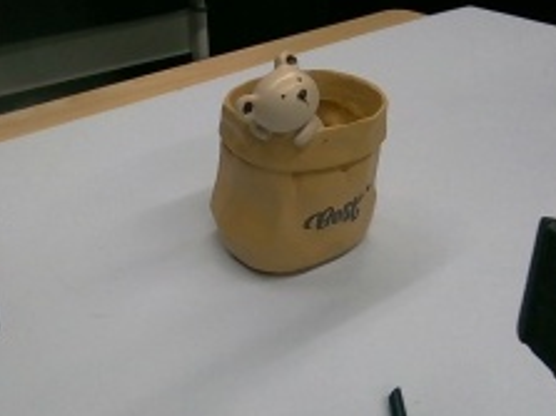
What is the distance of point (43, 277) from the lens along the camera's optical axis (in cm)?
26.3

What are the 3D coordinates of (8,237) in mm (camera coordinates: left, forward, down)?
(152, 288, 17)

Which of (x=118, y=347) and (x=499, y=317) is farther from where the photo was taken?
(x=499, y=317)

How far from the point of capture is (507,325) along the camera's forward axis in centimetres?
25.1

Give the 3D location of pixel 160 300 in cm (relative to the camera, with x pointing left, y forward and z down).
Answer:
(5.6, 25.4, 4.4)

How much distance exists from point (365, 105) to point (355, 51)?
287 mm

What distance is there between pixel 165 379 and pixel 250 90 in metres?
0.15

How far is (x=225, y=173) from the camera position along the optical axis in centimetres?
26.1

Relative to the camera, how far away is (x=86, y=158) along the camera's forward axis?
0.36 meters

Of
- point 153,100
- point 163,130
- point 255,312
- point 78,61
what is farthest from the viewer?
point 78,61

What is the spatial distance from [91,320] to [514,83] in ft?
1.30

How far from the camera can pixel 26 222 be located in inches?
11.83

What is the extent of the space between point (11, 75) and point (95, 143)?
4.581ft

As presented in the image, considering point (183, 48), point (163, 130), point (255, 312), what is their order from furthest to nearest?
point (183, 48) > point (163, 130) > point (255, 312)

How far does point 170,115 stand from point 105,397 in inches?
10.21

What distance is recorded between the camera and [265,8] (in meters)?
2.39

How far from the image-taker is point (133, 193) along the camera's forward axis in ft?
1.08

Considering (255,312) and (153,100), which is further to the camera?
(153,100)

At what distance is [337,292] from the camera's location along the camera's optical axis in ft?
0.86

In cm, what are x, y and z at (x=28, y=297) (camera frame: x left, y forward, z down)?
(12.1, 25.0, 4.4)

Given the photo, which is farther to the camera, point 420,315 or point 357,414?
point 420,315

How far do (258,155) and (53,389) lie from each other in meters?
0.13

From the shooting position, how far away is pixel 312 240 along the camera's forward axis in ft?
0.85
